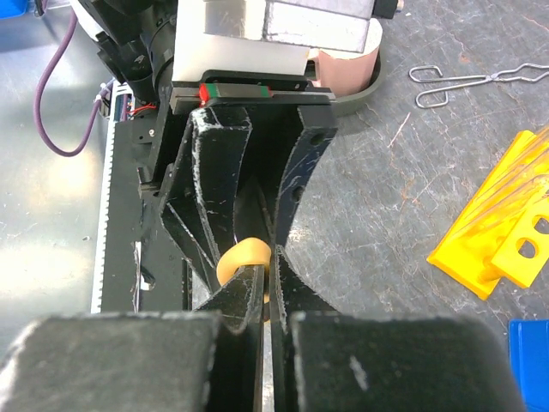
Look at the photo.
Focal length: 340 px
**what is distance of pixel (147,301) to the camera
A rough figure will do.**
442 mm

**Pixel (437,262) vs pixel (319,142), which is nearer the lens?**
Pixel (319,142)

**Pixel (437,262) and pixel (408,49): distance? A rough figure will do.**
350 mm

